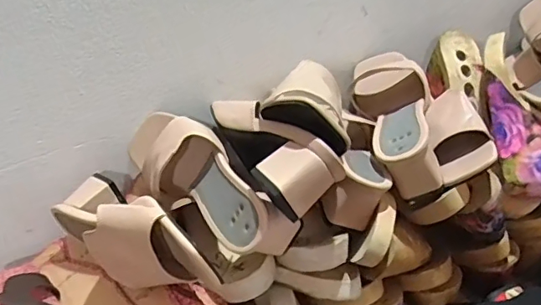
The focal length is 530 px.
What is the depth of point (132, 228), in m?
0.470
